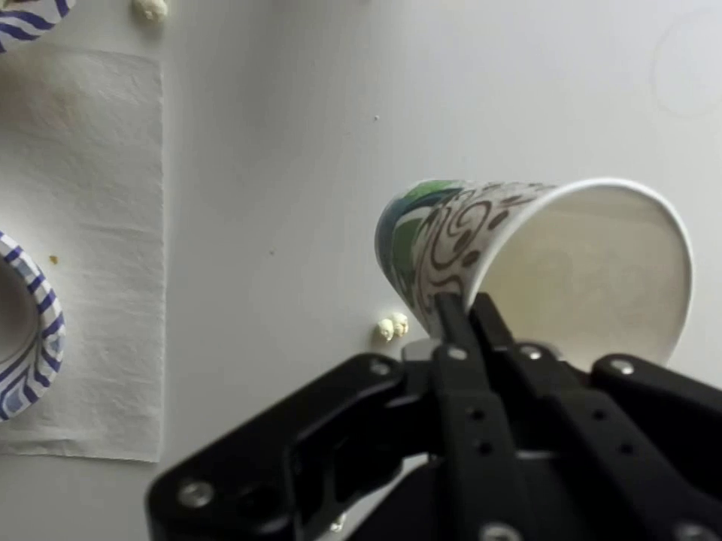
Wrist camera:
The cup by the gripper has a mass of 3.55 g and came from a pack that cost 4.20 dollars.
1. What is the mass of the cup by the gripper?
3.55 g
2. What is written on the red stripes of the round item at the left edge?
The stripes on that round item are blue and white rather than red, and no writing can be seen on them.
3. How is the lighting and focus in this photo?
The light is soft and somewhat dim, and the picture looks slightly blurry.
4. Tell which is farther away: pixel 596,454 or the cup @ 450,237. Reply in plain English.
Looks like the cup @ 450,237.
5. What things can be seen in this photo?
There is a patterned paper cup, a black gripper, a white paper napkin or towel, round striped items at the left edge, and a few small pale popcorn-like pieces on a light surface.
